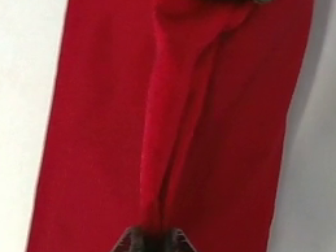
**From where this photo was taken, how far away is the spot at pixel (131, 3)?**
Maybe 7.7 in.

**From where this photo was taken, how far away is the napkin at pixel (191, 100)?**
Maybe 6.4 in.

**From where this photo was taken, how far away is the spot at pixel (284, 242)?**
Maybe 7.3 in.

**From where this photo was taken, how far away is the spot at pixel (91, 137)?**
Maybe 8.2 in.

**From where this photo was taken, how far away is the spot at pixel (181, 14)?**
Maybe 6.5 in.

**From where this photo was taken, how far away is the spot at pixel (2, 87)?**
Maybe 9.0 in.

